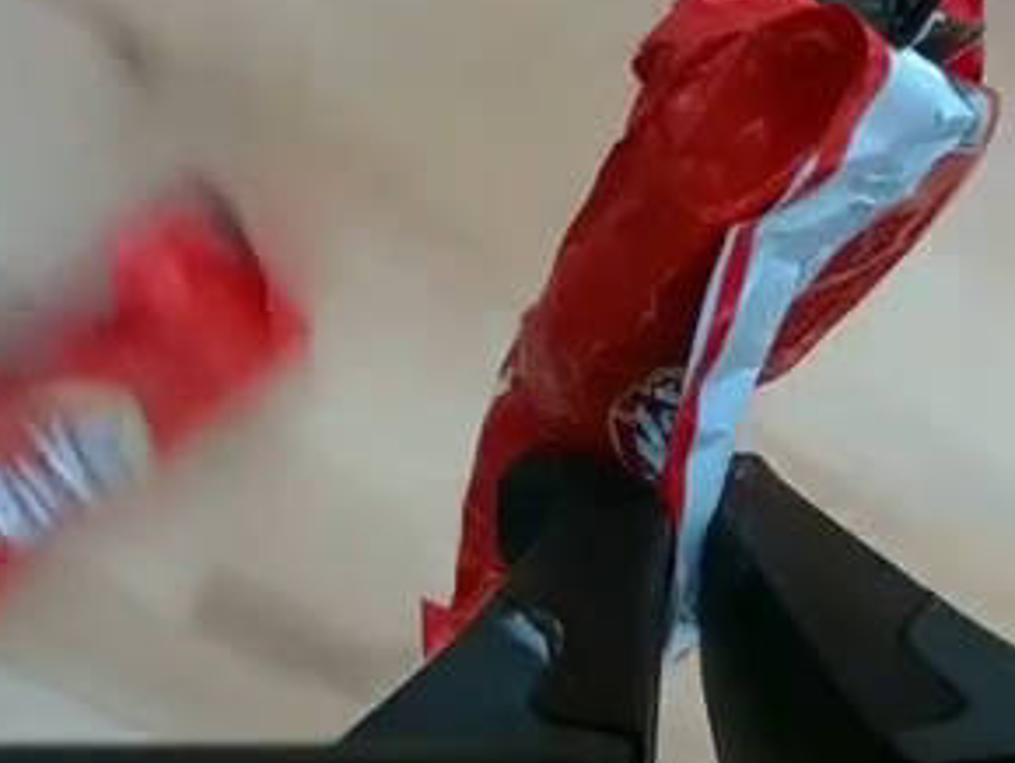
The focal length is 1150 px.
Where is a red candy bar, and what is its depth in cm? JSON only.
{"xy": [155, 362], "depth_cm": 16.8}
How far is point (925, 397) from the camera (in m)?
0.20
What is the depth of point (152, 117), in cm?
17.3
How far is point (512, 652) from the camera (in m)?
0.07
